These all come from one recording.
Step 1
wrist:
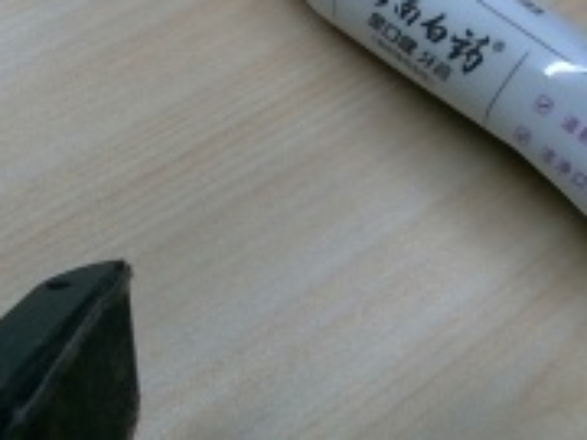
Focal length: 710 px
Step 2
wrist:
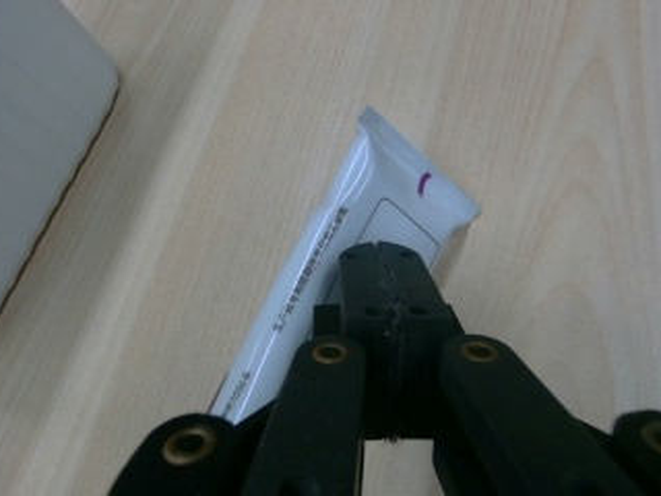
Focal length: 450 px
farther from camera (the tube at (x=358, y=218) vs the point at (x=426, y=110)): The point at (x=426, y=110)
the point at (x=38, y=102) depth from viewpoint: 6.0 inches
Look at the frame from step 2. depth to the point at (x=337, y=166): 6.0 inches
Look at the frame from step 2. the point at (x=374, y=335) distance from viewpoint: 3.0 inches
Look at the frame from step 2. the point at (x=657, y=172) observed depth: 5.0 inches
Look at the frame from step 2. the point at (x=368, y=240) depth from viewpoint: 4.1 inches
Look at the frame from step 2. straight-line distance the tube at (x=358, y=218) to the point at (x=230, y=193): 2.9 inches
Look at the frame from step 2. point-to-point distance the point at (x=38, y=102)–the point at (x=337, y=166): 4.1 inches
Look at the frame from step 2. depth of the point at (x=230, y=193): 6.3 inches
